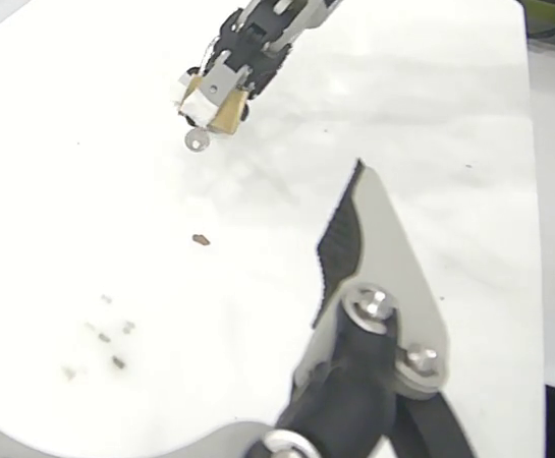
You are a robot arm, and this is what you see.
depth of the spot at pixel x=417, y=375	0.098 m
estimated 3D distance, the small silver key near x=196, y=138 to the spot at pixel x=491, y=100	0.362 m
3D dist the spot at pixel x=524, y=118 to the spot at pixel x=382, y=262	0.523 m
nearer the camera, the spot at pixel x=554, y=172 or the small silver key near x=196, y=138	the small silver key near x=196, y=138
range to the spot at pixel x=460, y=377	0.378 m
